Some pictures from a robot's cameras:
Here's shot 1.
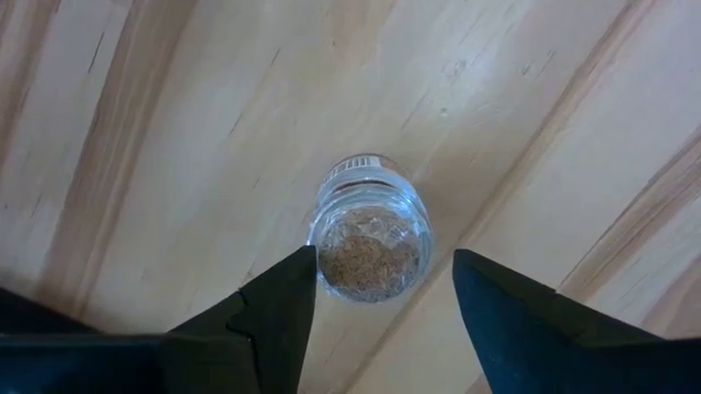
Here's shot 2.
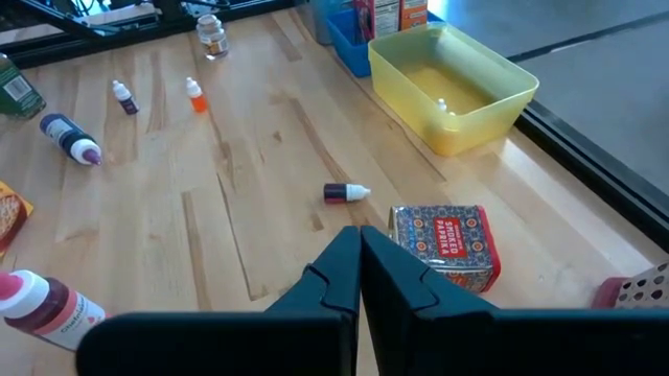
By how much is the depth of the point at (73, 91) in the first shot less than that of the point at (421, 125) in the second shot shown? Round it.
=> 26 centimeters
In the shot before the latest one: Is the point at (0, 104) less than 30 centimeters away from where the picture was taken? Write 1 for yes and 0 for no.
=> 1
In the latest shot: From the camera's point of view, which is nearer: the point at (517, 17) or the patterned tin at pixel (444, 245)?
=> The patterned tin at pixel (444, 245)
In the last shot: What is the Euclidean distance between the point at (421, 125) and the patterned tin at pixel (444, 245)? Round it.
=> 18 centimeters
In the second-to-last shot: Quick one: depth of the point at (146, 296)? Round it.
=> 17 centimeters
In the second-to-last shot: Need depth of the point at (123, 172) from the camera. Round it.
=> 15 centimeters
